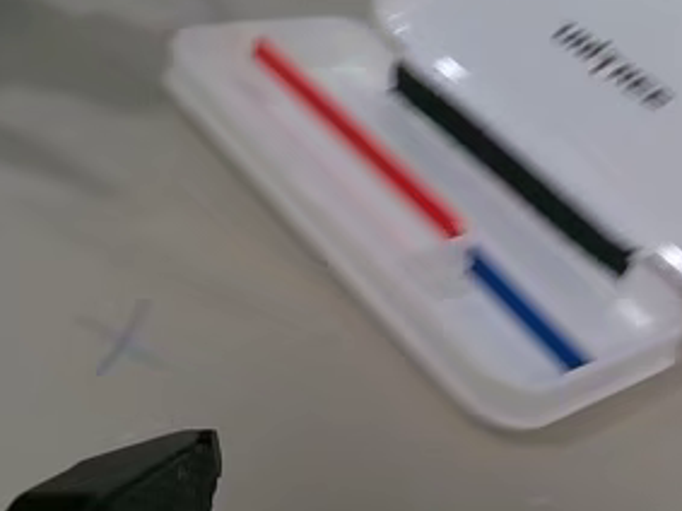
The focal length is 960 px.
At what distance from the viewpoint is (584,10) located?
0.356 metres

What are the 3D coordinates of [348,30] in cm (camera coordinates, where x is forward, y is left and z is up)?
(41.1, -0.4, 9.2)

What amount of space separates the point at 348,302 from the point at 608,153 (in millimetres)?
117

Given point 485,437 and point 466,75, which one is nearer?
point 485,437

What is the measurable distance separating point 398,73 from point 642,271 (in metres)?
0.135

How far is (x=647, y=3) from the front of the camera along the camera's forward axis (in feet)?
1.120

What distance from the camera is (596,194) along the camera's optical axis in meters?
0.333

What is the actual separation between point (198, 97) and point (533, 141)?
123mm

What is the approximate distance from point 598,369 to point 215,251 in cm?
12.1

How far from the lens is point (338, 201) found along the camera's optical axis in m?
0.322

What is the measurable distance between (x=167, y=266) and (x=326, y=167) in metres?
0.074

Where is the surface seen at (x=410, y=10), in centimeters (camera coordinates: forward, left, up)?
(39.9, -2.9, 9.8)

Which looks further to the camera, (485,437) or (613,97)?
(613,97)

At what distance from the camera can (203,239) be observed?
303 millimetres

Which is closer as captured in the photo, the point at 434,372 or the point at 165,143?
the point at 434,372

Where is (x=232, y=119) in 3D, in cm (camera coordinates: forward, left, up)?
(35.1, 3.7, 4.7)

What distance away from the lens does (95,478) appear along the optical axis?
0.081m

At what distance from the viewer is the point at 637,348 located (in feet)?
0.902

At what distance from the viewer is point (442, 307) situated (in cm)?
29.1

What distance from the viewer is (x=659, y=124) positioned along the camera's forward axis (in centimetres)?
33.0
